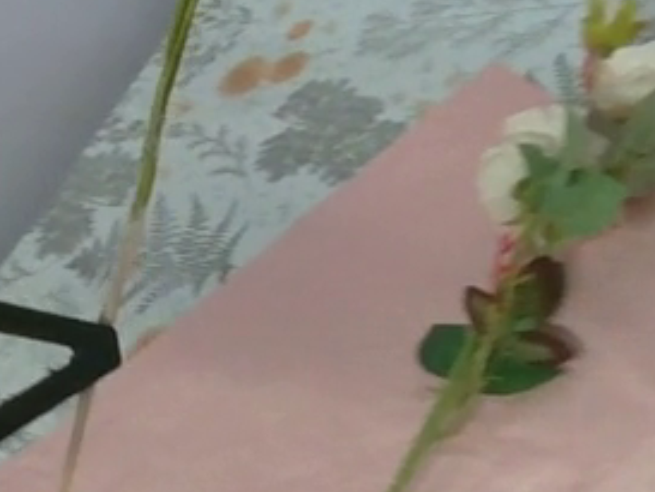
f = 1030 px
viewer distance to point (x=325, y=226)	62.7 cm
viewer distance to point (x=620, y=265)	50.6 cm
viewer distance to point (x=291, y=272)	61.5 cm
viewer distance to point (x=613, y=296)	49.7 cm
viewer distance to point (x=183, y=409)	59.0 cm
